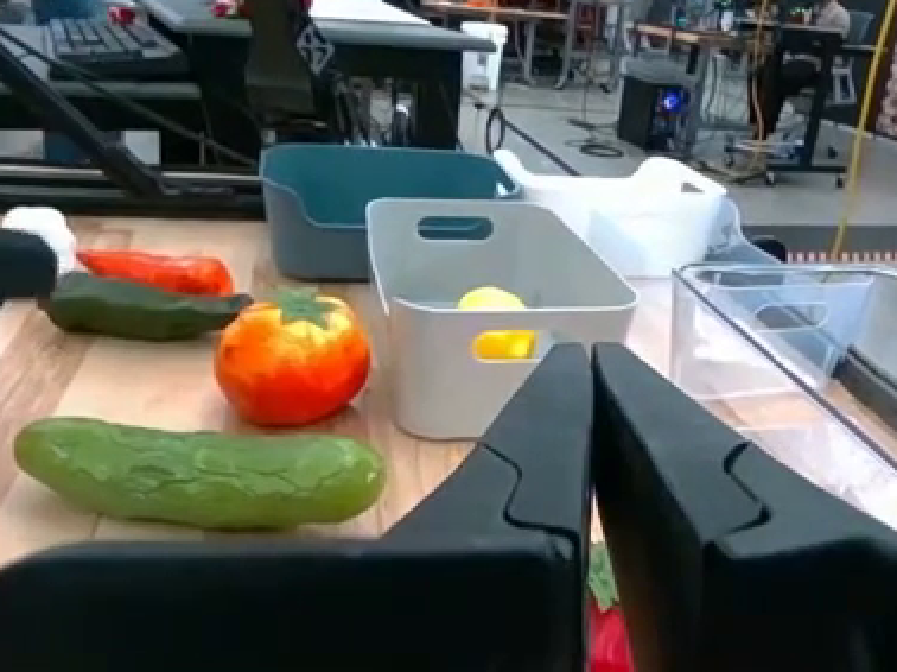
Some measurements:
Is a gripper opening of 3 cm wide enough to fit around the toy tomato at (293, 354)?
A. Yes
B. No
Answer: B.
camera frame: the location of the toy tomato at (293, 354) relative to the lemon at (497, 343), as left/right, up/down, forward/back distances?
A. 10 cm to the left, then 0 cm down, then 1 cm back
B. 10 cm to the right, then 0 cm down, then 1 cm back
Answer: A.
